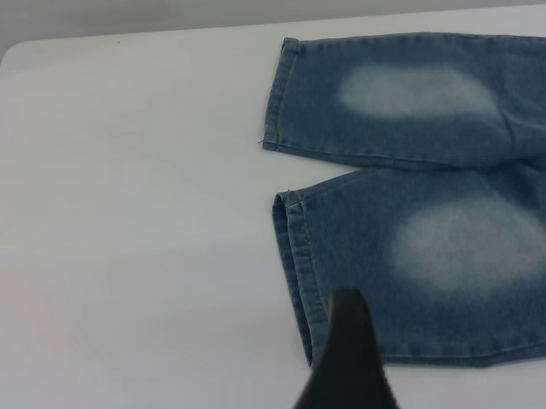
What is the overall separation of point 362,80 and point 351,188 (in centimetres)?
16.9

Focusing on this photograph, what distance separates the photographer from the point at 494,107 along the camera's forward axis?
1.945 feet

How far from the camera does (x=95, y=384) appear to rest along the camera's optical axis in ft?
1.419

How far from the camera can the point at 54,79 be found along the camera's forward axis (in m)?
0.663

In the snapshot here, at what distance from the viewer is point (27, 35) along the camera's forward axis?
29.58 inches

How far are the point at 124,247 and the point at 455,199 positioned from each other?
330 millimetres

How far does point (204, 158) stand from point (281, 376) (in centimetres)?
25.7

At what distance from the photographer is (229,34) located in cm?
70.4

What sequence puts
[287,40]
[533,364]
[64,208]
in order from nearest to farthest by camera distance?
[533,364] → [64,208] → [287,40]

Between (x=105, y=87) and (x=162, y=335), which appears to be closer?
(x=162, y=335)

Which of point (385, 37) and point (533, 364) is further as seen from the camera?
point (385, 37)

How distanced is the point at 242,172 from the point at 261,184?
0.027m

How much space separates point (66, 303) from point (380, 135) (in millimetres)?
362

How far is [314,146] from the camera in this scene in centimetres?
57.5

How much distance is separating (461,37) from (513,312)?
0.381 metres

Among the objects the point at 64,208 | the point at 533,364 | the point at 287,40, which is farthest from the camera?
the point at 287,40

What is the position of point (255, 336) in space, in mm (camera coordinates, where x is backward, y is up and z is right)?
(-451, -109, -20)

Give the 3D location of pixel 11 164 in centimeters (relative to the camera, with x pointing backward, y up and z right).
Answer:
(-58.0, 5.1, -29.4)

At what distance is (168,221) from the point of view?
0.526 metres

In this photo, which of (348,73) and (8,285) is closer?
(8,285)

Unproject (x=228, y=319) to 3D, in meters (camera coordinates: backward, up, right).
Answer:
(-0.461, -0.096, -0.045)

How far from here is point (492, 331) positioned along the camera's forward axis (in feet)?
1.446

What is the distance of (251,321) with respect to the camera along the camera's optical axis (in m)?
0.459
